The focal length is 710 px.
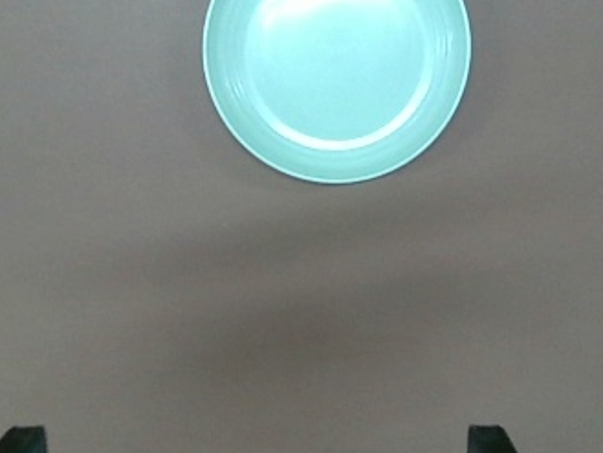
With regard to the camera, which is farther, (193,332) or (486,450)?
(193,332)

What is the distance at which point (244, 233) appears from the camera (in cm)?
57.0

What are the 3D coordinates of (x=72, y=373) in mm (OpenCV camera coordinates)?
(-189, 120, 596)

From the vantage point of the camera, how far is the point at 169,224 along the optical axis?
56.8cm

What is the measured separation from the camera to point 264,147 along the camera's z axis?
537mm

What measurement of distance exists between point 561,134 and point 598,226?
82 mm

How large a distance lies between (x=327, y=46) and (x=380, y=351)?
0.250 m

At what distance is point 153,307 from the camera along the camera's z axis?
583mm

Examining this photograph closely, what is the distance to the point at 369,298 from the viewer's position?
0.583 meters

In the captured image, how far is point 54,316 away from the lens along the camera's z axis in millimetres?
584

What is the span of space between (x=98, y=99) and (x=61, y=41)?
0.052m

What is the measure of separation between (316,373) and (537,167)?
0.245 meters

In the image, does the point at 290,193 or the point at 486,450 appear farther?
the point at 290,193

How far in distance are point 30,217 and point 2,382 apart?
0.143m

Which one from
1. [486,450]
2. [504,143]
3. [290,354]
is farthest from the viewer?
[290,354]

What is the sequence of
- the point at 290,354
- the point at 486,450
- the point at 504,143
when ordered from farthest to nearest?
the point at 290,354 → the point at 504,143 → the point at 486,450

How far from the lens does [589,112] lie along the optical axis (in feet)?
1.809

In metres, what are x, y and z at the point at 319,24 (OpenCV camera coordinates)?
(0.014, -0.152, 0.526)

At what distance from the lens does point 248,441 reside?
0.611 metres

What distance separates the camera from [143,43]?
0.535 meters

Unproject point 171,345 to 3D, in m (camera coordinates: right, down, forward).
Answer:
(-0.107, 0.097, 0.591)

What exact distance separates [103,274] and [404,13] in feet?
1.027
